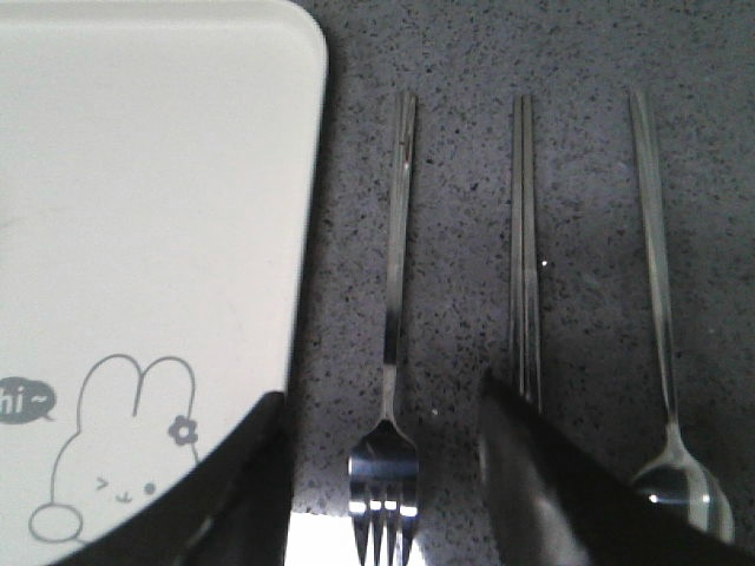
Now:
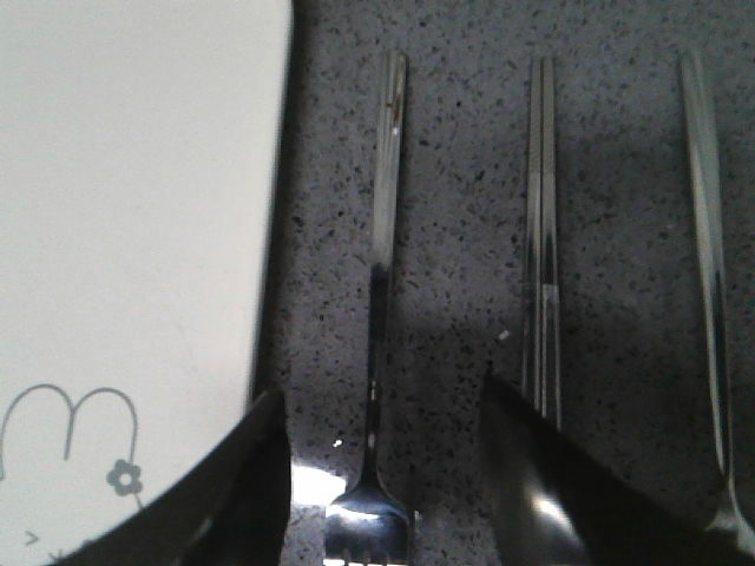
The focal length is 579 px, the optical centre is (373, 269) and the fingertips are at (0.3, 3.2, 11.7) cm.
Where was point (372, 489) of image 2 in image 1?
[388, 434]
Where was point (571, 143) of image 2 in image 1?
[546, 161]
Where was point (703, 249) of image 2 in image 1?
[651, 242]
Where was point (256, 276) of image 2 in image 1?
[295, 264]
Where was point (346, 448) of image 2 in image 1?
[366, 405]
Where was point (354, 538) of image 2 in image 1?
[373, 476]
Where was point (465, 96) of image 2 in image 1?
[462, 125]
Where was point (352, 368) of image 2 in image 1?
[371, 339]
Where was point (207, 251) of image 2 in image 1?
[255, 246]
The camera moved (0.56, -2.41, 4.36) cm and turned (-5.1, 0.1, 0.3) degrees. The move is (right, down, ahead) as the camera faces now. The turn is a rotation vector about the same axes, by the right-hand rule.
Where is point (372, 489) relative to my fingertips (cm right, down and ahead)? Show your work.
Same point in image 1: (388, 434)
Lens distortion: small
With the camera's turn undone = (388, 434) rotated by (5.1, -0.1, -0.3) degrees = (387, 379)
Disparity in y = 379 - 489 = -110 px
Pixels from centre = 379 - 269 = 110 px
Depth = (focal length * move down - pixels from centre * move ahead) / disparity = (579 * (-2.41) - 110 * 4.36) / (-110) = (-1395.39 - 479.6) / (-110) = -1874.99 / (-110) = 17.0 cm
Right of the camera = (x - centre x) * depth / focal length = (372 - 373) * 17.0 / 579 = 0.0 cm
Down from the camera = (y - centre y) * depth / focal length = (489 - 269) * 17.0 / 579 = 6.5 cm
From the fingertips = (right, down, depth) - fingertips = (0.0, 6.5, 17.0) - (0.3, 3.2, 11.7) = (-0.3, 3.3, 5.3) cm
Is that point where the fingertips would close? no
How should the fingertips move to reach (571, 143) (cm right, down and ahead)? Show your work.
Same point in image 1: (546, 161)
Lens distortion: small
With the camera's turn undone = (546, 161) rotated by (5.1, -0.1, -0.3) degrees = (548, 106)
Disparity in y = 106 - 143 = -37 px
Pixels from centre = 106 - 269 = -163 px
Depth = (focal length * move down - pixels from centre * move ahead) / disparity = (579 * (-2.41) - (-163) * 4.36) / (-37) = (-1395.39 - (-710.68)) / (-37) = -684.71 / (-37) = 18.5 cm
Right of the camera = (x - centre x) * depth / focal length = (571 - 373) * 18.5 / 579 = 6.3 cm
Down from the camera = (y - centre y) * depth / focal length = (143 - 269) * 18.5 / 579 = -4.0 cm
From the fingertips = (right, down, depth) - fingertips = (6.3, -4.0, 18.5) - (0.3, 3.2, 11.7) = (6.0, -7.2, 6.8) cm
Is that point where the fingertips would close? no
